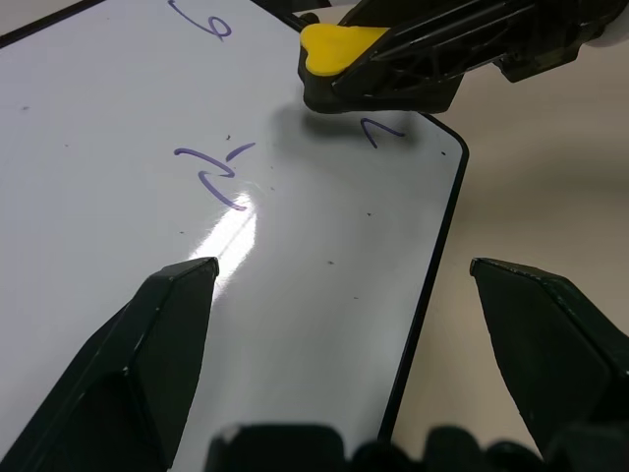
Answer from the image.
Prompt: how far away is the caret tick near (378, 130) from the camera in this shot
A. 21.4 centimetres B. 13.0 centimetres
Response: A. 21.4 centimetres

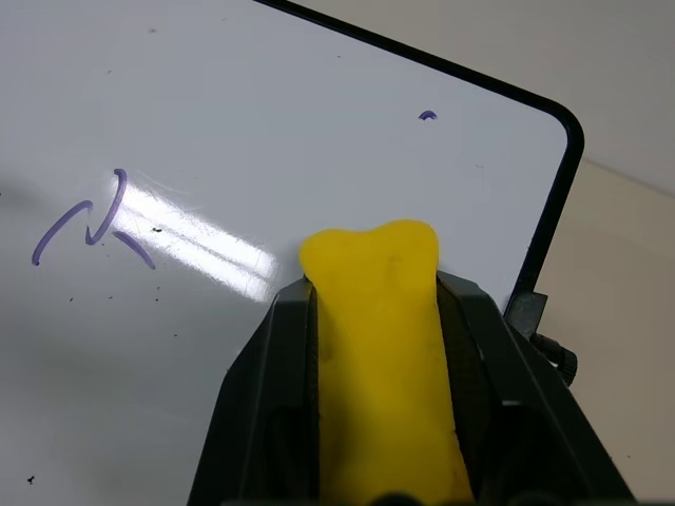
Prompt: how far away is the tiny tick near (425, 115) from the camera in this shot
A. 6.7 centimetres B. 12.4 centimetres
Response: B. 12.4 centimetres

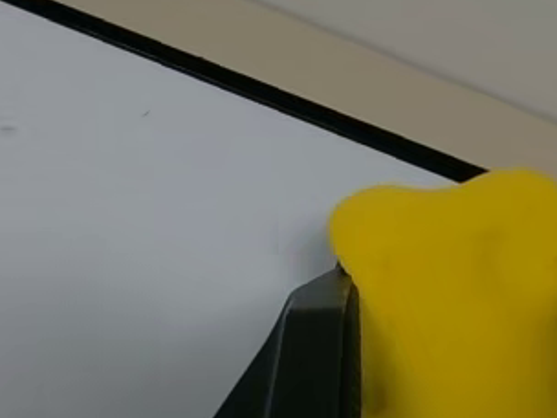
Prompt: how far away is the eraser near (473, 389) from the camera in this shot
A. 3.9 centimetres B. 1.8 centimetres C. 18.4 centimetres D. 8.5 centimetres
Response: D. 8.5 centimetres

